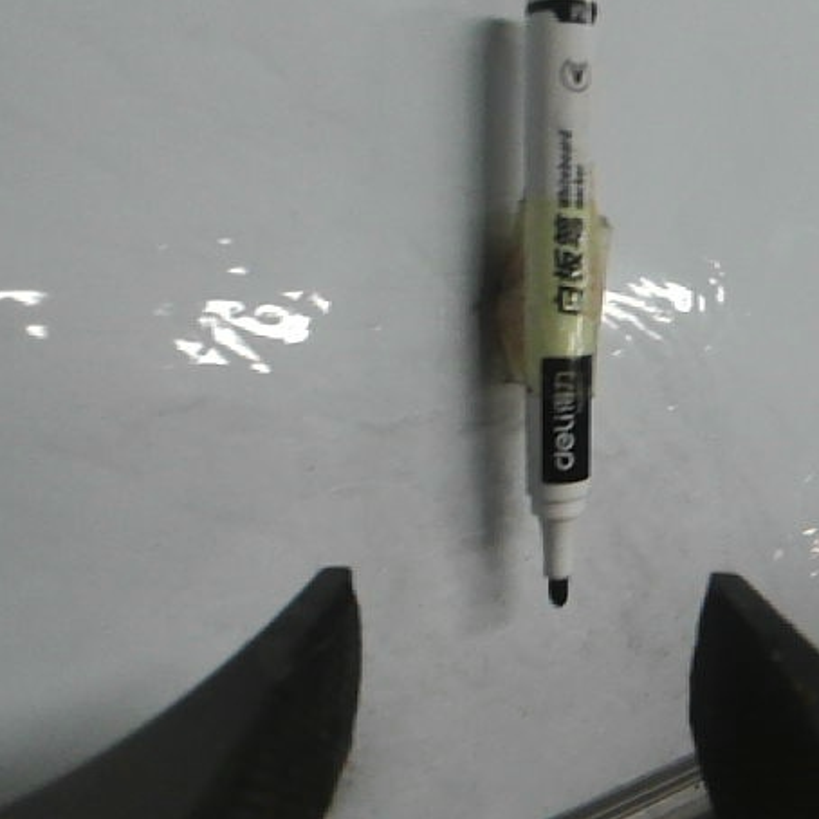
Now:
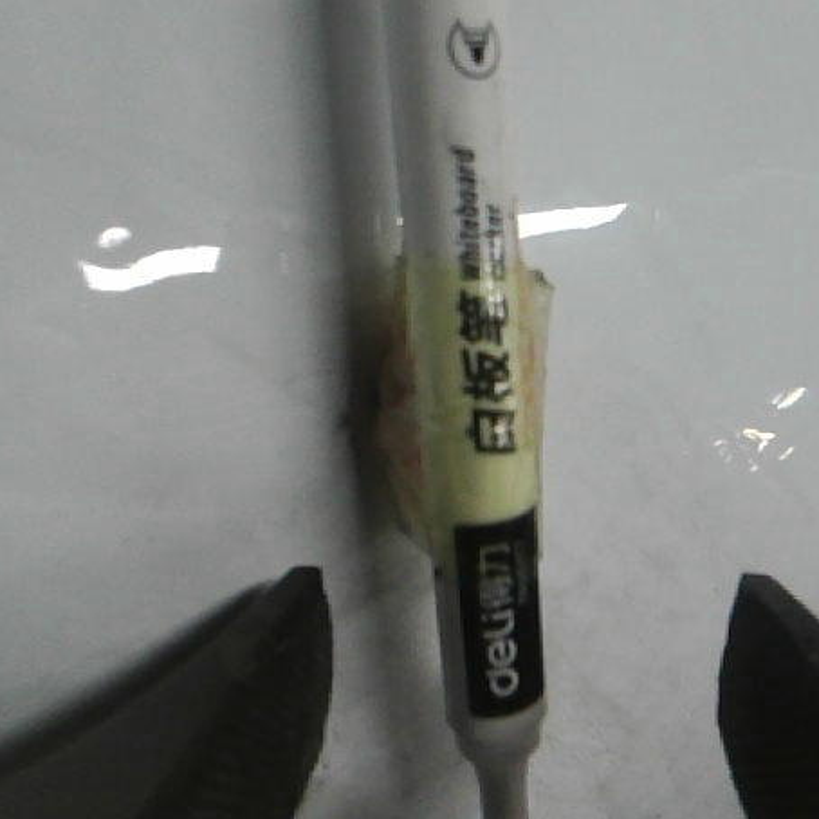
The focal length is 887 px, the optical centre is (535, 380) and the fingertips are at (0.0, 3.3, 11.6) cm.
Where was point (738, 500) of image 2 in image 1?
[741, 425]
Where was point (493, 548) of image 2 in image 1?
[564, 373]
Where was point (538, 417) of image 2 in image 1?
[597, 303]
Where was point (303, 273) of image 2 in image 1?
[461, 209]
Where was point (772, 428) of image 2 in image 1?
[771, 375]
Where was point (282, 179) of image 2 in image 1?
[453, 152]
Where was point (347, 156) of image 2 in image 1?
[492, 138]
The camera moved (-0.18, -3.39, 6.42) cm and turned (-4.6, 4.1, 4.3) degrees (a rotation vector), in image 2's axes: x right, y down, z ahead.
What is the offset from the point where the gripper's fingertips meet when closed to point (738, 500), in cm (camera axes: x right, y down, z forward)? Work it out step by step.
Match in image 1: (741, 425)
Lens distortion: small
Corrected for the turn = (741, 425) rotated by (4.6, -4.1, -4.3) degrees = (675, 341)
Shift in y = 341 - 500 = -159 px
Pixels from centre = 341 - 380 = -39 px
Depth = (focal length * move down - pixels from centre * move ahead) / shift = (887 * (-3.39) - (-39) * 6.42) / (-159) = (-3006.93 - (-250.38)) / (-159) = -2756.55 / (-159) = 17.3 cm
Right of the camera = (x - centre x) * depth / focal length = (738 - 535) * 17.3 / 887 = 4.0 cm
Down from the camera = (y - centre y) * depth / focal length = (500 - 380) * 17.3 / 887 = 2.3 cm
Offset = (right, down, depth) - fingertips = (4.0, 2.3, 17.3) - (0.0, 3.3, 11.6) = (4.0, -1.0, 5.7) cm
Would closing now pinch that exact spot? no
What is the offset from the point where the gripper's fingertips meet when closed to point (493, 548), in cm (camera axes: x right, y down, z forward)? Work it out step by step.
Match in image 1: (564, 373)
Lens distortion: small
Corrected for the turn = (564, 373) rotated by (4.6, -4.1, -4.3) degrees = (497, 302)
Shift in y = 302 - 548 = -246 px
Pixels from centre = 302 - 380 = -78 px
Depth = (focal length * move down - pixels from centre * move ahead) / shift = (887 * (-3.39) - (-78) * 6.42) / (-246) = (-3006.93 - (-500.76)) / (-246) = -2506.17 / (-246) = 10.2 cm
Right of the camera = (x - centre x) * depth / focal length = (493 - 535) * 10.2 / 887 = -0.5 cm
Down from the camera = (y - centre y) * depth / focal length = (548 - 380) * 10.2 / 887 = 1.9 cm
Offset = (right, down, depth) - fingertips = (-0.5, 1.9, 10.2) - (0.0, 3.3, 11.6) = (-0.5, -1.4, -1.4) cm
Would closing now pinch that exact spot? maybe
